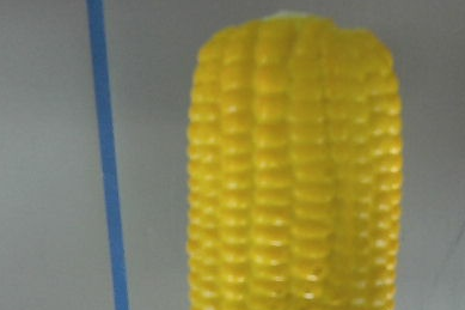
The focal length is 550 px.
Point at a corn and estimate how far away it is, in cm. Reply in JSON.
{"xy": [294, 149], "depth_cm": 11.6}
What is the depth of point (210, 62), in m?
0.124
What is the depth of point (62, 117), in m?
0.335
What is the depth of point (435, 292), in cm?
32.3
